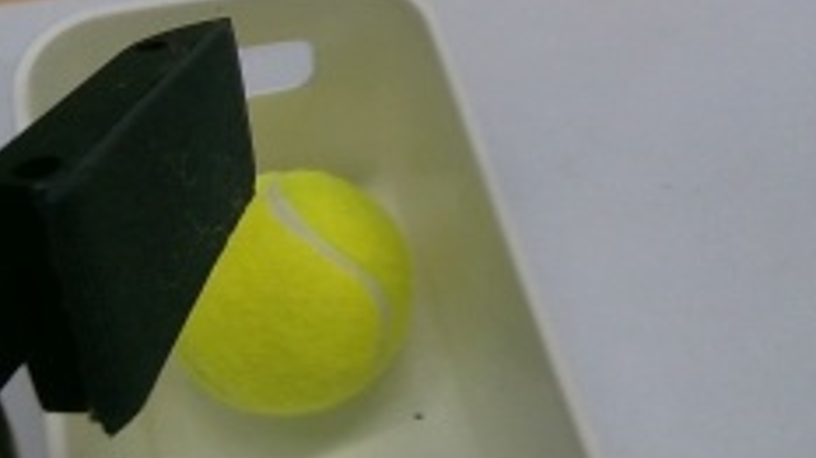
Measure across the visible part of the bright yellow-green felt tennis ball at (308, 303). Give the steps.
Physical size ≈ 6.2 cm
Endpoints: (257, 409), (363, 192)
Size in the image = √((363 - 257)² + (409 - 192)²) = 242 px
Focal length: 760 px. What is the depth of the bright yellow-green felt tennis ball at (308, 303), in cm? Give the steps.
Distance from the camera = focal length × physical size / size in the image = 760 × 6.2 / 242 = 19.5 cm
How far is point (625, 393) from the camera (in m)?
0.25
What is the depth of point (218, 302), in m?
0.19
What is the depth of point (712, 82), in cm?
33.7
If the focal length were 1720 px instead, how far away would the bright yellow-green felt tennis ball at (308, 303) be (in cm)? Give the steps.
Distance from the camera = focal length × physical size / size in the image = 1720 × 6.2 / 242 = 44.1 cm
